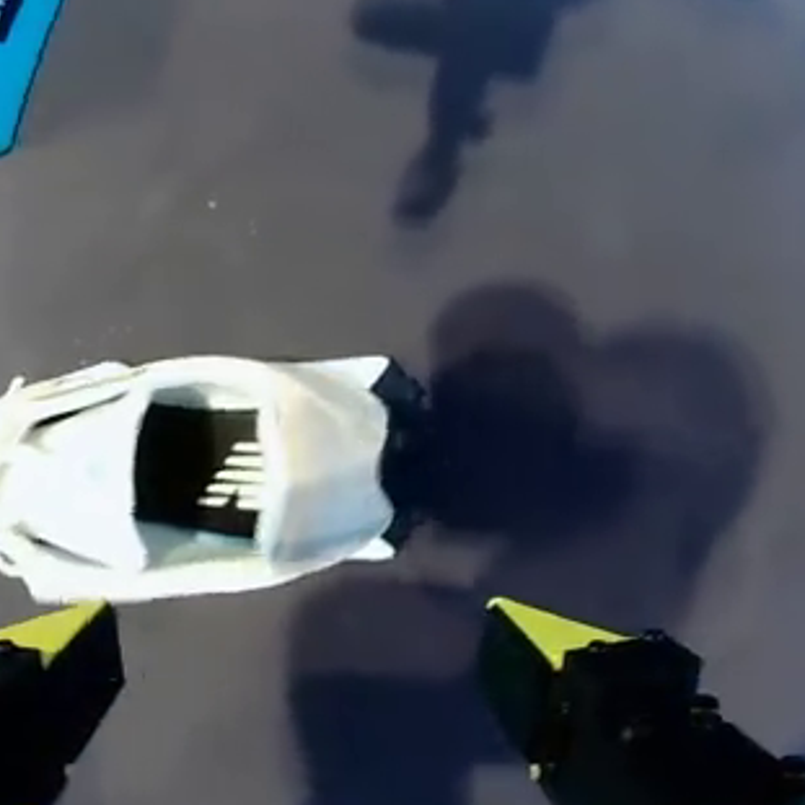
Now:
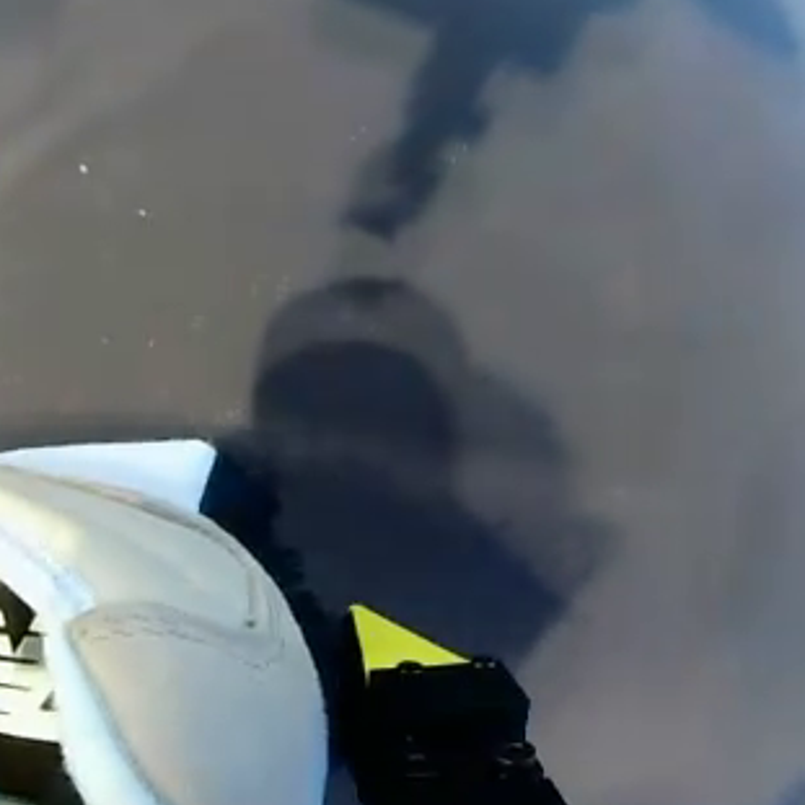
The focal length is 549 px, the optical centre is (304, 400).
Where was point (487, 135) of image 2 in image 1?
[494, 133]
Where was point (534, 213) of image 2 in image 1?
[532, 186]
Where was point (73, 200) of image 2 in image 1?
[200, 229]
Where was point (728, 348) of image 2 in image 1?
[713, 264]
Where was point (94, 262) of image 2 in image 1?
[223, 271]
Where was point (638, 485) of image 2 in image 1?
[643, 382]
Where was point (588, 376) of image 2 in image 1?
[590, 302]
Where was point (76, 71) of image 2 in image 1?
[180, 132]
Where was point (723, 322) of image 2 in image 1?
[705, 244]
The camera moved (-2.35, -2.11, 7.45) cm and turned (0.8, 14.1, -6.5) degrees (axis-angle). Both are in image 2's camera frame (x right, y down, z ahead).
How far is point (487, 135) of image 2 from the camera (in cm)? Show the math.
In image 1: (494, 133)
Lens distortion: too large to triangulate
Depth by eye: about 18.0 cm
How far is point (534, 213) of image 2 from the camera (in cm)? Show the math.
In image 1: (532, 186)
Lens distortion: too large to triangulate
Depth by eye: about 17.7 cm
